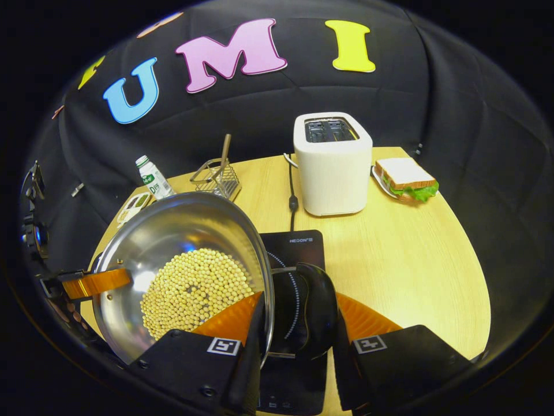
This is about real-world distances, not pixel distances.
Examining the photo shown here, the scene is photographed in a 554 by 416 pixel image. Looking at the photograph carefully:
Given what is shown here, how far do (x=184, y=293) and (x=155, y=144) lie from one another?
78.5cm

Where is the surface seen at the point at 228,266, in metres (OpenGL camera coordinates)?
(-0.058, -0.076, -0.201)

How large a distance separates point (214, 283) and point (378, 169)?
0.424 m

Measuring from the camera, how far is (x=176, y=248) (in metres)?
0.229

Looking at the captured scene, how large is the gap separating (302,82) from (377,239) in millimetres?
605

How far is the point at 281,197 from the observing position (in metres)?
0.434

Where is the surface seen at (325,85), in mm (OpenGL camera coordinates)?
(158, 492, -500)

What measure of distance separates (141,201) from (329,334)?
0.769 meters

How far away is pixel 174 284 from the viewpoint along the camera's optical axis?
7.73 inches

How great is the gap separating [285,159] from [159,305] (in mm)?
537

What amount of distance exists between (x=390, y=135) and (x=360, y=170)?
0.572 meters

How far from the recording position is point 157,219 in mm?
220

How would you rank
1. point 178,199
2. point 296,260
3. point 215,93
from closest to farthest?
point 178,199 < point 296,260 < point 215,93

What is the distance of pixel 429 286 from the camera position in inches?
7.50

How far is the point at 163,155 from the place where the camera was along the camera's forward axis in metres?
0.706

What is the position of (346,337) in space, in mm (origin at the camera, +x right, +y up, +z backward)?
(33, -73, -65)

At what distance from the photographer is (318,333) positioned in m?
0.082

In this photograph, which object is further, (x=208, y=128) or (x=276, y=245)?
(x=208, y=128)

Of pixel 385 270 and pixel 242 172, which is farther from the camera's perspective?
pixel 242 172

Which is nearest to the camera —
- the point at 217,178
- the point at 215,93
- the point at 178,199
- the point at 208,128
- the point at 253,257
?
the point at 253,257

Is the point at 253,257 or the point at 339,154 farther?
the point at 339,154

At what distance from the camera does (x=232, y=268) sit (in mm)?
197

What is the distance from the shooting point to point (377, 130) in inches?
24.21
